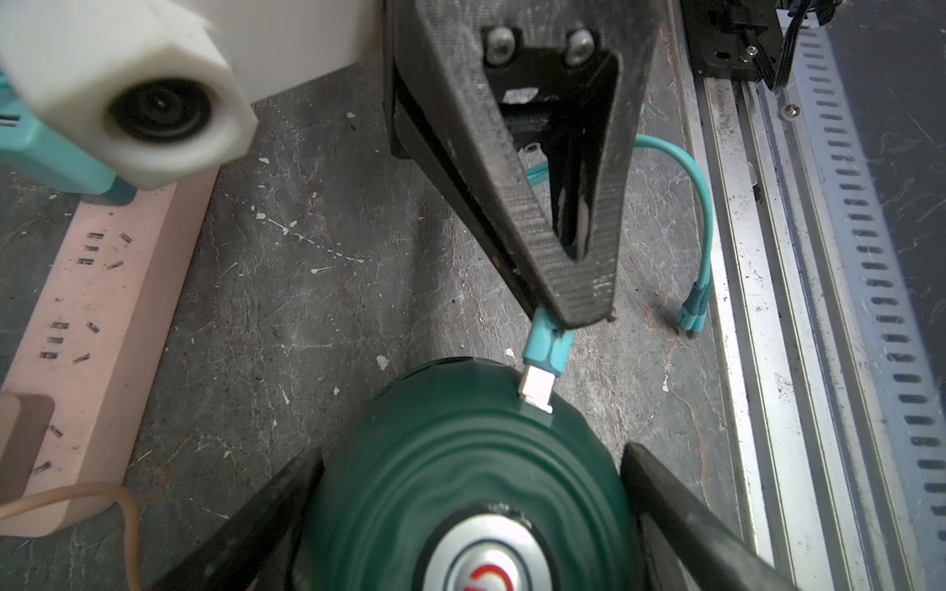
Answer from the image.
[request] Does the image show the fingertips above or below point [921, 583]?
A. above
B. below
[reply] A
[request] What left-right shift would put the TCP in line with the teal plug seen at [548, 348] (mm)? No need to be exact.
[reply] 18 millimeters right
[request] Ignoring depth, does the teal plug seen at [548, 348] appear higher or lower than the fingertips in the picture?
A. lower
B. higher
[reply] B
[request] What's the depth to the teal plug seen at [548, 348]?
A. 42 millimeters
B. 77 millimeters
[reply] B
